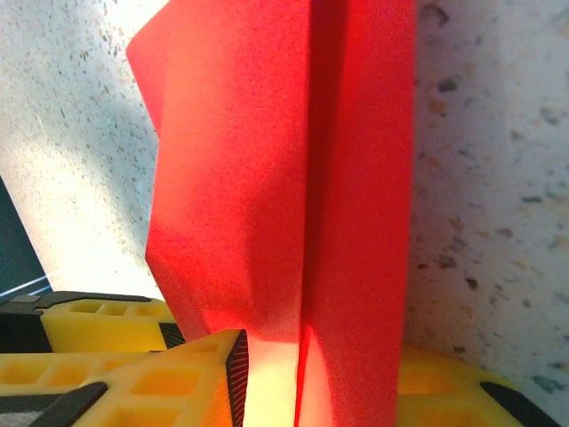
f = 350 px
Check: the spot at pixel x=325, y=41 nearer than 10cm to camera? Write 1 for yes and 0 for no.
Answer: 1
